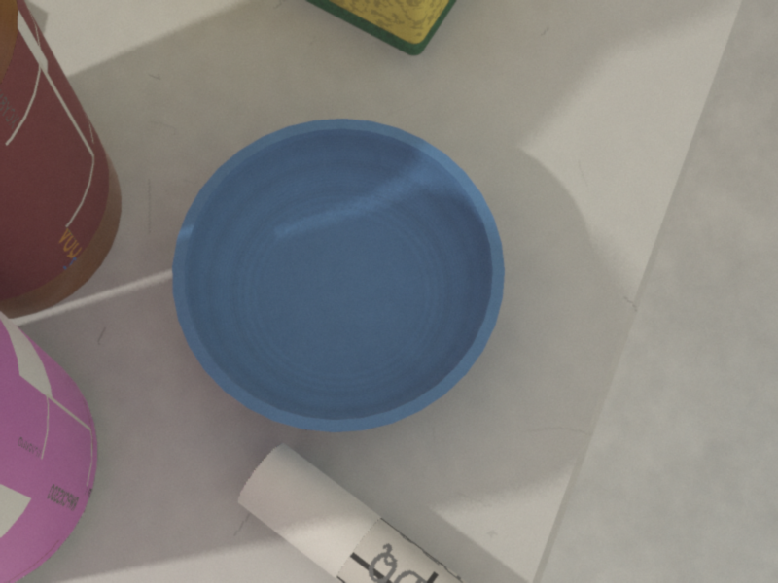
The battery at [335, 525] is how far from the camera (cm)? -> 26.8 cm
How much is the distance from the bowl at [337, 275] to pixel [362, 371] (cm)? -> 2.7 cm
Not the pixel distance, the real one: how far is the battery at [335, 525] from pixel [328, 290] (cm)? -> 6.5 cm
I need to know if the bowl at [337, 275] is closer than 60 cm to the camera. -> yes
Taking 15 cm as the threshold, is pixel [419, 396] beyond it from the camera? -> yes
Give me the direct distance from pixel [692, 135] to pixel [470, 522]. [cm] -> 12.6 cm
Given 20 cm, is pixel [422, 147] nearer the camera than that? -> no
